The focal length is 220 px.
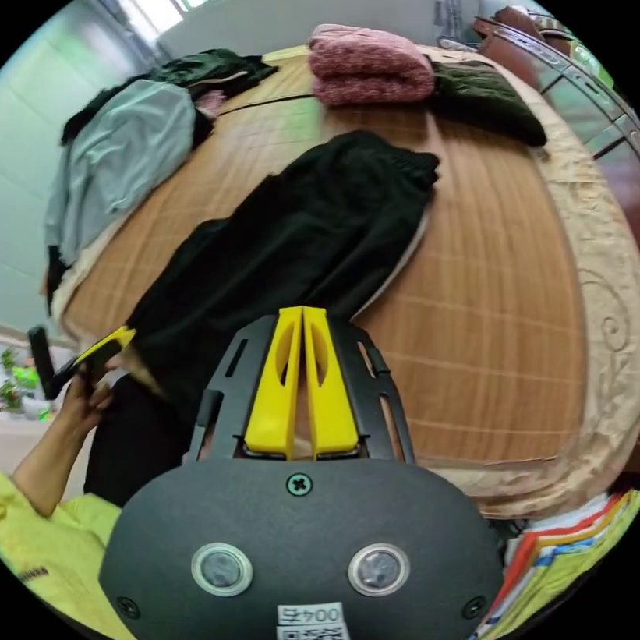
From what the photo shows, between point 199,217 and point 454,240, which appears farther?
point 199,217

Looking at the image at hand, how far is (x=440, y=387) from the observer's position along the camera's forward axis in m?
0.28

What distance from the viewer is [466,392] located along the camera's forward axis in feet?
0.89

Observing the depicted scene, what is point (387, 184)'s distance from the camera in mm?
323

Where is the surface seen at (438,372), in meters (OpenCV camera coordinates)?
(0.173, 0.075, 0.288)

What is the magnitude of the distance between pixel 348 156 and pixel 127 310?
2.040 feet

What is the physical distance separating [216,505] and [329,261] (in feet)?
1.06

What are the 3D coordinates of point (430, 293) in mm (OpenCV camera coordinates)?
(174, -41, 318)

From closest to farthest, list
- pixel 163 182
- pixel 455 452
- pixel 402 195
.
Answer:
pixel 455 452, pixel 402 195, pixel 163 182

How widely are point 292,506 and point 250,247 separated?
0.38 metres

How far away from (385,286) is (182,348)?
0.35 metres

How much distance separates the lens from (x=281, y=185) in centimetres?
35.0

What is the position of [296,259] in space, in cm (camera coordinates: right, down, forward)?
(-3.7, -9.7, 34.1)

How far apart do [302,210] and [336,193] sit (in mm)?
65

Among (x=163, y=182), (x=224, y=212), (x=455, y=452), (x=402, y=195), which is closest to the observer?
(x=455, y=452)

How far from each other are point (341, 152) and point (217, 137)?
522 millimetres

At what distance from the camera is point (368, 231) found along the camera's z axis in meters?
0.32

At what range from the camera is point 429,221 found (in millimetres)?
350

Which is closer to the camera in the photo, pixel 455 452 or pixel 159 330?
pixel 455 452

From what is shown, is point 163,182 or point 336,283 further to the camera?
point 163,182

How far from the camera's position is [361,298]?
316 mm

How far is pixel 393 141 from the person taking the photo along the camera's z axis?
414 mm

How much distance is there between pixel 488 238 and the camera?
1.062 feet
